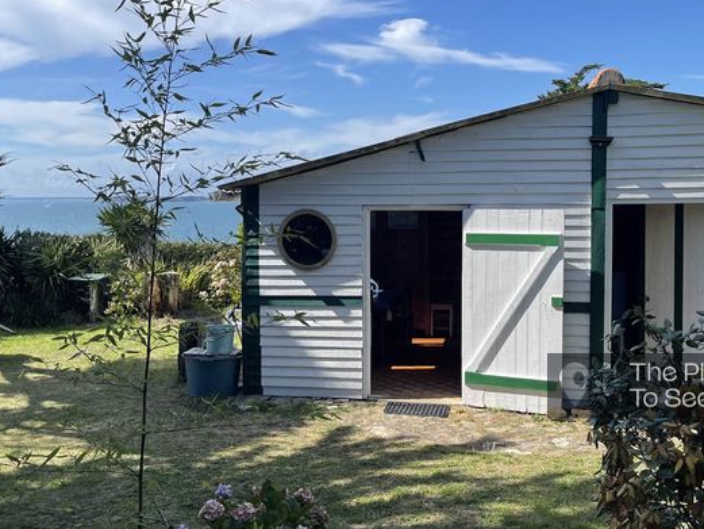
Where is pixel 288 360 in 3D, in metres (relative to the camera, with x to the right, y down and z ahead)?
(-0.69, 1.04, 7.19)

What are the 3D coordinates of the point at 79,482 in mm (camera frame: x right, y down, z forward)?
(-2012, 1600, 4948)

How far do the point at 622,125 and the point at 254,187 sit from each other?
3.81 m

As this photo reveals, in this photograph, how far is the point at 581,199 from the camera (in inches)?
253

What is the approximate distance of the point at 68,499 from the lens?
4.65m

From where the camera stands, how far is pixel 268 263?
23.4 ft

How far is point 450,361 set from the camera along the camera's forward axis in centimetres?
908

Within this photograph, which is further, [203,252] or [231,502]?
[203,252]

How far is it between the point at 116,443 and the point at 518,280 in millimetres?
4800

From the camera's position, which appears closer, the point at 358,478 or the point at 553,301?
the point at 358,478

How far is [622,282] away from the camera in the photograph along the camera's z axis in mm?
8059

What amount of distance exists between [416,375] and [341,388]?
1498 mm

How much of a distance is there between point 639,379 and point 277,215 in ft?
16.3

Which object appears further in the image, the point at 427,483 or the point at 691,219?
the point at 691,219

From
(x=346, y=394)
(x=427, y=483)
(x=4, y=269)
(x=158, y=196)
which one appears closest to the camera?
(x=158, y=196)

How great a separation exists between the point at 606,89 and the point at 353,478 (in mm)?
4271

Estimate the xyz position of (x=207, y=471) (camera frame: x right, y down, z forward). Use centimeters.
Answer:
(-111, 158, 511)

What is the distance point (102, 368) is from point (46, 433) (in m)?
3.97

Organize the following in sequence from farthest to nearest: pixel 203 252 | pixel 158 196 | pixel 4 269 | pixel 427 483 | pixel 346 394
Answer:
pixel 203 252 → pixel 4 269 → pixel 346 394 → pixel 427 483 → pixel 158 196

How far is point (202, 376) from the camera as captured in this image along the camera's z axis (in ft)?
23.5

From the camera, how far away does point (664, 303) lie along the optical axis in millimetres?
7469

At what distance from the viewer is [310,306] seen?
279 inches

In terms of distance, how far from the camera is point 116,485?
488 cm
